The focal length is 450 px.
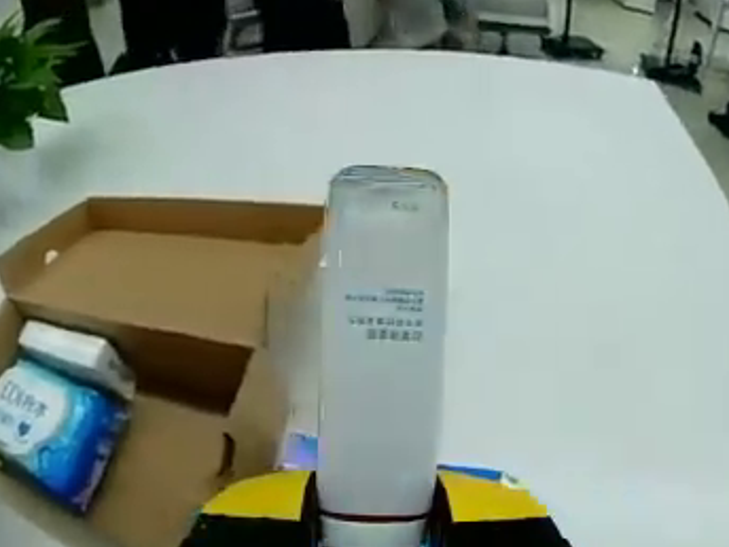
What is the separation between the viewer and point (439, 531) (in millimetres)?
85

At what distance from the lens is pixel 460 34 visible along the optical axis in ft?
6.448

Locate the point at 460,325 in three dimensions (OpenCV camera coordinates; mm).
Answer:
(84, 45, 381)

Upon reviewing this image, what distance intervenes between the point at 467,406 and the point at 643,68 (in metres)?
3.312

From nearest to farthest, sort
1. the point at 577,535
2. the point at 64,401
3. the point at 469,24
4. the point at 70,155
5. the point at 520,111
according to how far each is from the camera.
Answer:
the point at 577,535
the point at 64,401
the point at 520,111
the point at 70,155
the point at 469,24

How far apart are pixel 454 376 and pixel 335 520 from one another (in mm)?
267

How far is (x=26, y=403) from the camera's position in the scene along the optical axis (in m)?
0.284

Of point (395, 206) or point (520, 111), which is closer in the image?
point (395, 206)

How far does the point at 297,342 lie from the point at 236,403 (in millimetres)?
138

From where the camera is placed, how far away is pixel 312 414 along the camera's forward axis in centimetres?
33.4

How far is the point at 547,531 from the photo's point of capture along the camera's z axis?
0.072m

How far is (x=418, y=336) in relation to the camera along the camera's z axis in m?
0.097

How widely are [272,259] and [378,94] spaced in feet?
1.457

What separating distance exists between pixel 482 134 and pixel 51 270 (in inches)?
22.17

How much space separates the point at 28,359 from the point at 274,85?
0.644m

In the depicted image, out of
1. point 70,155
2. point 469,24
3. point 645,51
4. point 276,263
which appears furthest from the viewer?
point 645,51

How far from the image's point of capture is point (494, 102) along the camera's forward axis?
0.659 m

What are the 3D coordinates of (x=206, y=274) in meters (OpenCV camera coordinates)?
(-0.135, 0.001, 0.367)

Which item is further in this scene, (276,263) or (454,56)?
(454,56)

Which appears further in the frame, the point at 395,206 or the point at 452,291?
the point at 452,291

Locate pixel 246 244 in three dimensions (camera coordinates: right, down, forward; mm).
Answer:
(-111, -27, 412)

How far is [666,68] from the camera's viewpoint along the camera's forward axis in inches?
96.55

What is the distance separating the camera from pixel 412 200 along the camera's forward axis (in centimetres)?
9.9
